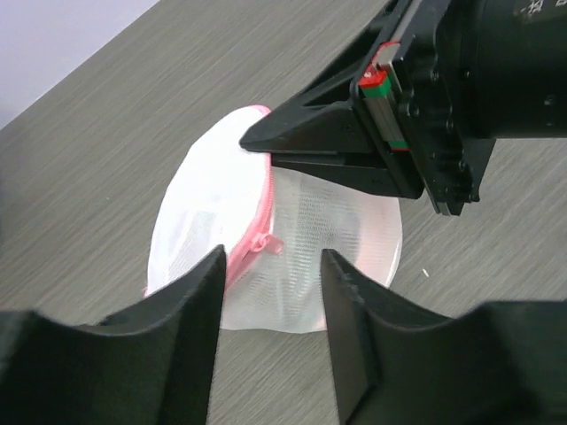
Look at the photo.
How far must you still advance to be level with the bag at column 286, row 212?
4.0 centimeters
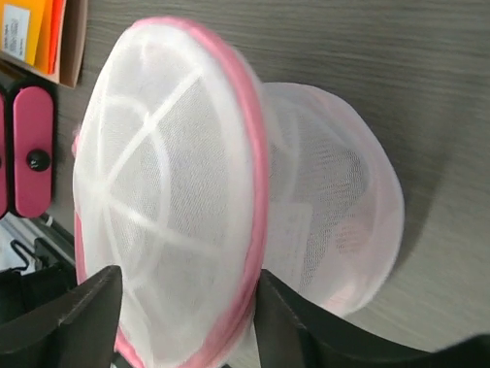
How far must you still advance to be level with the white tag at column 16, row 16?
37.6 centimeters
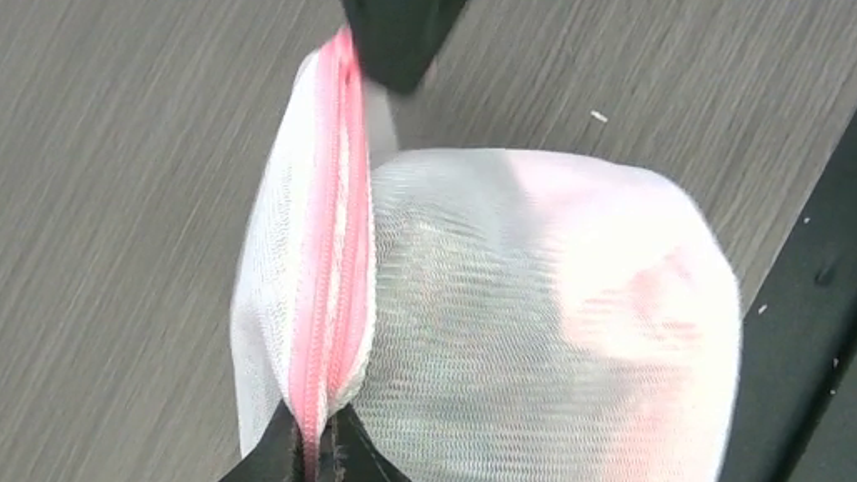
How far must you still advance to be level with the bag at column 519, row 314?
5.5 centimeters
